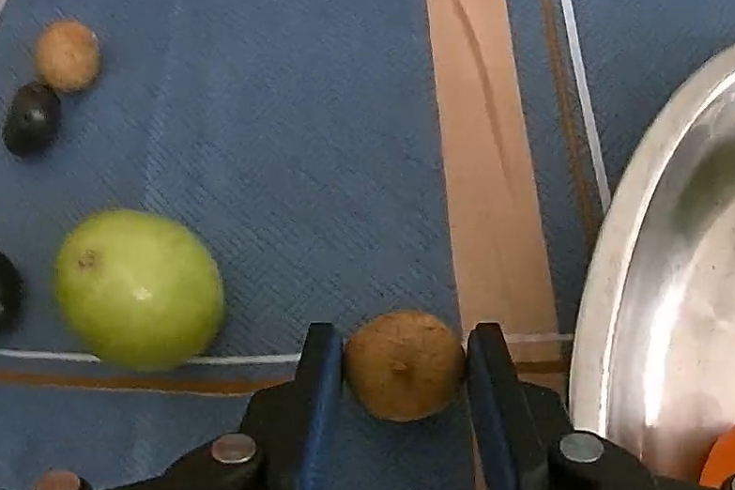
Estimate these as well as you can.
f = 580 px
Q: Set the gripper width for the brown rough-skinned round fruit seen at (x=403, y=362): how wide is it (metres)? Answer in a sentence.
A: The width of the brown rough-skinned round fruit seen at (x=403, y=362) is 0.025 m.
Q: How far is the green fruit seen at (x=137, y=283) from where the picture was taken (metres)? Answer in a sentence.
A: The range from the camera to the green fruit seen at (x=137, y=283) is 0.113 m.
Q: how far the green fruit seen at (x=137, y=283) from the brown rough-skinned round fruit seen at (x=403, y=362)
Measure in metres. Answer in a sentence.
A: As the crow flies, the green fruit seen at (x=137, y=283) to the brown rough-skinned round fruit seen at (x=403, y=362) is 0.059 m.
